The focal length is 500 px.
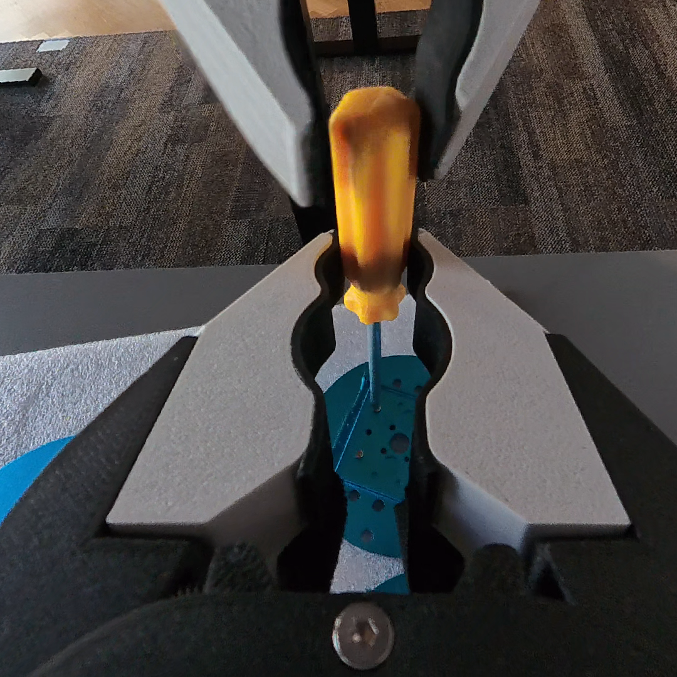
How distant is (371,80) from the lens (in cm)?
149.9

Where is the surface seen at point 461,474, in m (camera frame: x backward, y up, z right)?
(-0.071, -0.018, 0.017)

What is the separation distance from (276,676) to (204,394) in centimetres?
4.5

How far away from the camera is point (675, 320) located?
0.712 feet

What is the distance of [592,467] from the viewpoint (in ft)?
0.231

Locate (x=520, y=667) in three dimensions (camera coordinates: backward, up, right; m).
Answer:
(-0.050, -0.031, 0.018)

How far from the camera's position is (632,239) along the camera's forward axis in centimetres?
106.7

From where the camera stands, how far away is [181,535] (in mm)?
68

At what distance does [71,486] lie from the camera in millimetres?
75

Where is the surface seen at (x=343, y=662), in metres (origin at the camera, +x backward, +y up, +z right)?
(-0.053, -0.031, 0.001)

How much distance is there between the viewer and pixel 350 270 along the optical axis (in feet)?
0.404

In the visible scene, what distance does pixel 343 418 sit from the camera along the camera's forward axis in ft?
0.715

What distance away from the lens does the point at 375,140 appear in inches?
3.48
